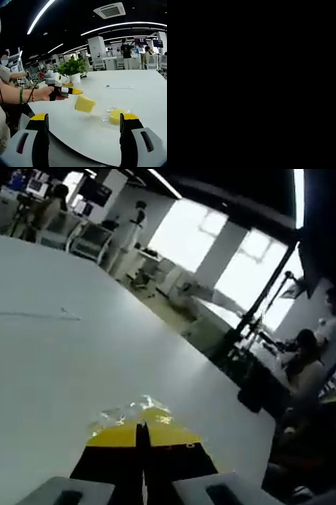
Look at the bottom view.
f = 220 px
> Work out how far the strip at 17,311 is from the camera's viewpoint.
Approximately 15.2 inches.
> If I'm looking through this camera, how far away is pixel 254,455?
Approximately 17.6 inches.
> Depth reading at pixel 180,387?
Approximately 21.2 inches.
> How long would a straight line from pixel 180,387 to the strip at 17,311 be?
Approximately 16.6 inches.
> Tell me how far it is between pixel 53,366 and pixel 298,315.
Approximately 191.8 inches.
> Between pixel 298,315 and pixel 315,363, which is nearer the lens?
Pixel 315,363.
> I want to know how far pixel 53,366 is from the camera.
Approximately 13.3 inches.
